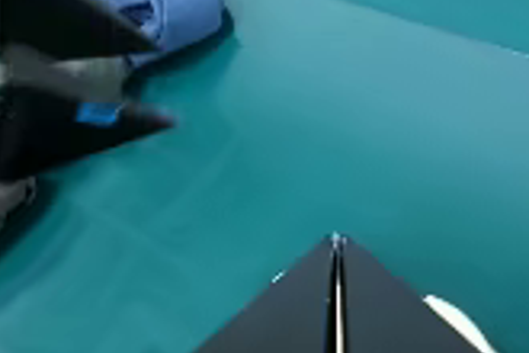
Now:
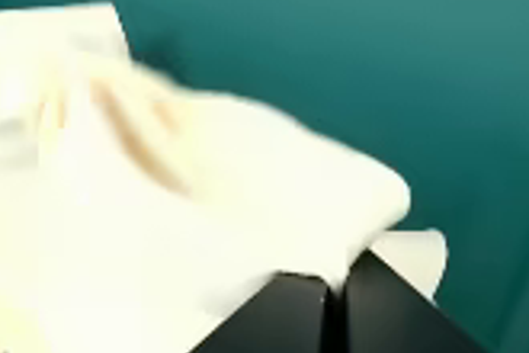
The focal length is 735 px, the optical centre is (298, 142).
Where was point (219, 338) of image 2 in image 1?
on the gripper
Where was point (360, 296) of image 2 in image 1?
on the gripper
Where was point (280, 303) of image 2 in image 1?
on the gripper
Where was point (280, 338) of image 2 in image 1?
on the gripper
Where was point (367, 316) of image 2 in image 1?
on the gripper
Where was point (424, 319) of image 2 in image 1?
on the gripper
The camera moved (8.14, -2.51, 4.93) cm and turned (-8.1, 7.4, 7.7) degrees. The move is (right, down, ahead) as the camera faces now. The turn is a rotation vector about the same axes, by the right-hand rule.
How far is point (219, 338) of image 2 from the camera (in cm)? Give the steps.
Match in image 1: it moves with the camera, so can't triangulate
Depth by eye ≈ 11.5 cm
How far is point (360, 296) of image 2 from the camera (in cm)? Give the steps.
Match in image 1: it moves with the camera, so can't triangulate
Depth by eye ≈ 13.2 cm
